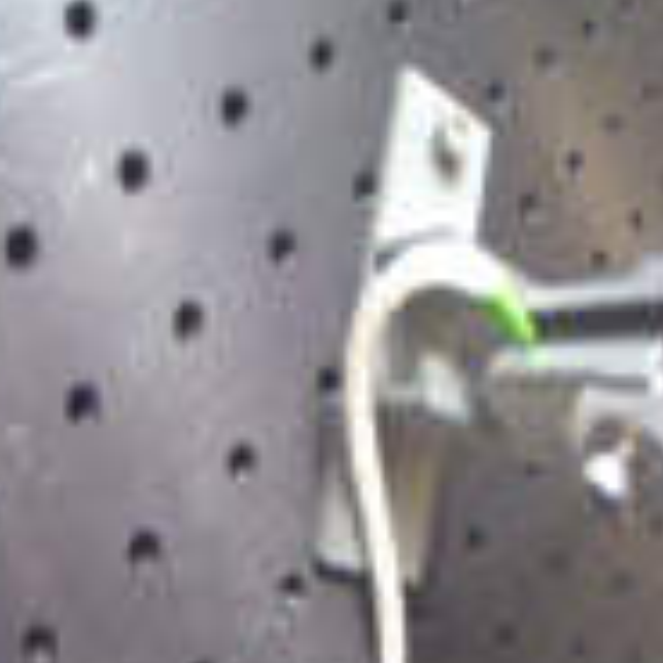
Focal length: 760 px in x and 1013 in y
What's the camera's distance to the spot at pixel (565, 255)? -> 8.4 inches
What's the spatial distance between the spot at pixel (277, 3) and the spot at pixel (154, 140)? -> 1.5 inches
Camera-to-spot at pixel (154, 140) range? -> 5.7 inches
